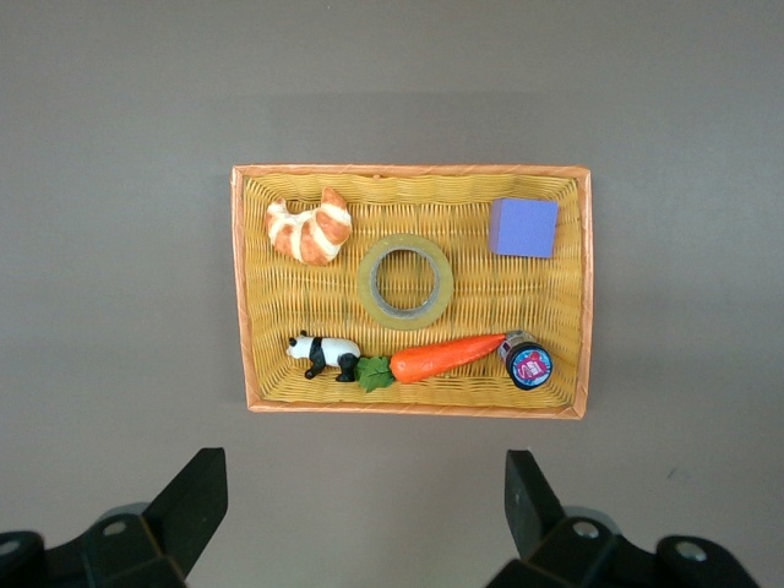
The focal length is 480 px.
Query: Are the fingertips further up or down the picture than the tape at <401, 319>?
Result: Down
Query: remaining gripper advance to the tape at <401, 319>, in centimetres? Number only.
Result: 39.9
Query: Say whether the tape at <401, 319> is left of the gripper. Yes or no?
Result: No
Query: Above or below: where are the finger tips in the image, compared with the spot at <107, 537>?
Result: Above
